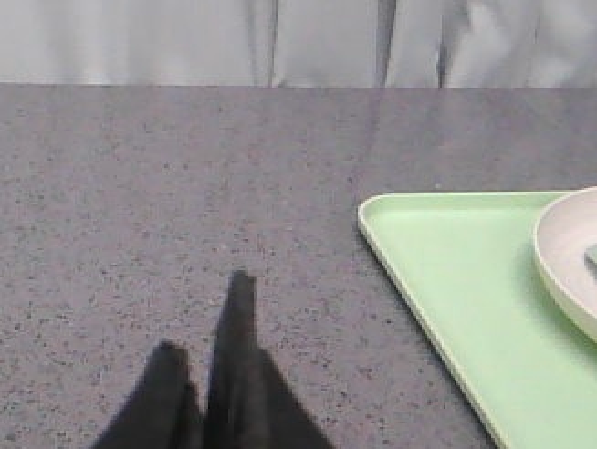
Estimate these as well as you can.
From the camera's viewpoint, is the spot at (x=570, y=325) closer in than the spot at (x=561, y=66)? yes
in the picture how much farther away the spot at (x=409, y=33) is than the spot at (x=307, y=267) around 0.278 m
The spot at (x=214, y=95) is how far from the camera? around 0.774 m
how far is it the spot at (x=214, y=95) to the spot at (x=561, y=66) around 0.342 m
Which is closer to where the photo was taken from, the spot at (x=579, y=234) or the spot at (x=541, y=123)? the spot at (x=579, y=234)
